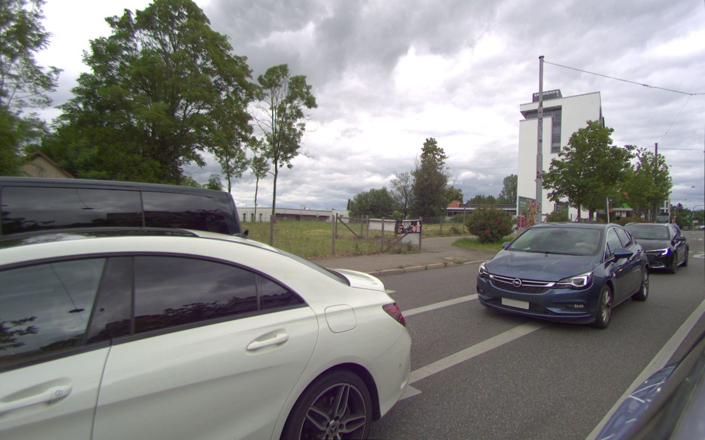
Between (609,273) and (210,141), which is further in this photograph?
(210,141)

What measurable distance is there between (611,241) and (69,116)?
86.7 ft

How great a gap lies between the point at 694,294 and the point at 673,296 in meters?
0.66

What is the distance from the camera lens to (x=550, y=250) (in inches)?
229

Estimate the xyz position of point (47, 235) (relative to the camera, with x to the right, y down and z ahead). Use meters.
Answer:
(-1.34, 0.08, 1.63)

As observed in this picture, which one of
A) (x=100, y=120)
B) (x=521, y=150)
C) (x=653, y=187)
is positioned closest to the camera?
(x=100, y=120)

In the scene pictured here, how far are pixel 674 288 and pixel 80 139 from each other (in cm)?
2584

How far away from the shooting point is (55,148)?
1987 cm

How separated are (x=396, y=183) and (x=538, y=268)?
185 feet

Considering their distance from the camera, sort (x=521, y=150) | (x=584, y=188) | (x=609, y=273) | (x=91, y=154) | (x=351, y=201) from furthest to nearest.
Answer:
1. (x=521, y=150)
2. (x=351, y=201)
3. (x=584, y=188)
4. (x=91, y=154)
5. (x=609, y=273)

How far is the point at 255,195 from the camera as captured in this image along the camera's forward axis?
1596 inches

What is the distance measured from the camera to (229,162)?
129 feet

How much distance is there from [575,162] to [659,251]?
17.2m

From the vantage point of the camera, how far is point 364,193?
5678 centimetres

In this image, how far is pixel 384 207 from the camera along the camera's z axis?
57.1 metres

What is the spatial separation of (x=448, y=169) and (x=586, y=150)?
3867cm

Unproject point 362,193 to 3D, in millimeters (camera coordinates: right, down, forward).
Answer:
(2295, -3405, 57381)

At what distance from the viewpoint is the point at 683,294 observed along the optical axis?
7.15 m

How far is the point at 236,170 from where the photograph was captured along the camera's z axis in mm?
38722

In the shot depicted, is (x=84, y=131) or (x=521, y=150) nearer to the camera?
(x=84, y=131)

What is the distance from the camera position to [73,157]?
19.5 metres

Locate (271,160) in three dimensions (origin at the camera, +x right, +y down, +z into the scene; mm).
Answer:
(-7117, -5020, 34086)

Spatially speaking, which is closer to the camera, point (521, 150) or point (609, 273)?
point (609, 273)
